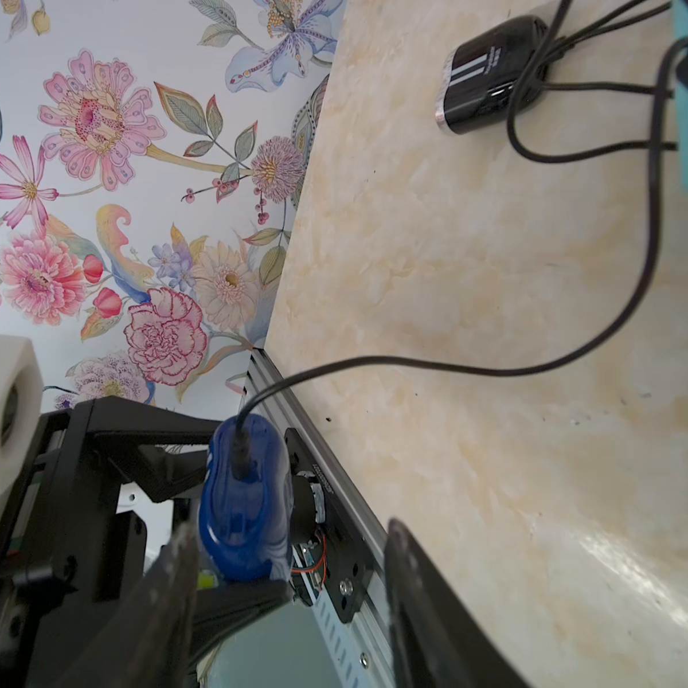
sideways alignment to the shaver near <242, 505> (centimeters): 1.7 left
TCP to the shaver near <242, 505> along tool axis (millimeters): 28
